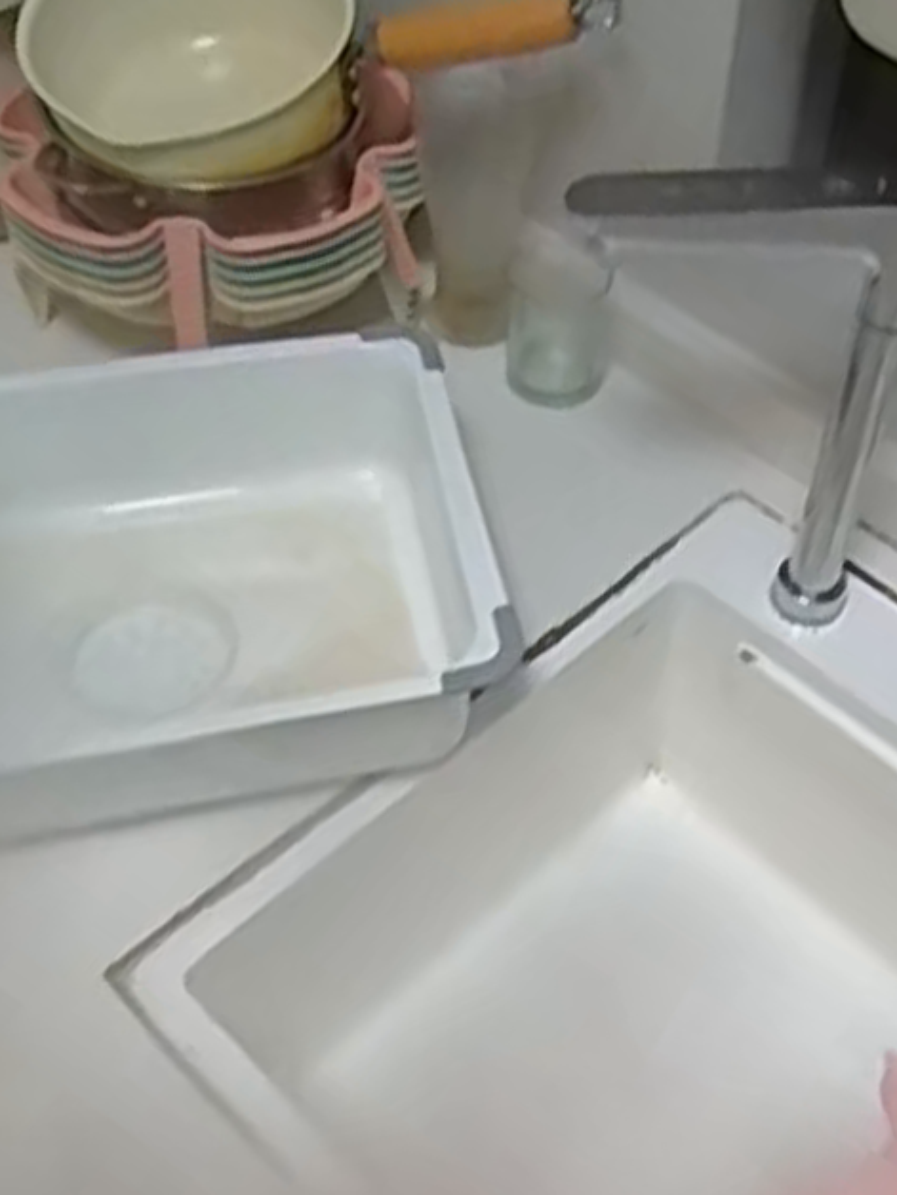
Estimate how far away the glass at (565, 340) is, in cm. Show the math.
Edge pixels: (564, 259), (550, 408)
Real size: about 9.6 cm
Size in pixels = sqrt((564 - 550)^2 + (408 - 259)^2) = 150 px
Focal length: about 1370 px
Depth = focal length * real size / size in pixels = 1370 * 9.6 / 150 = 87.7 cm
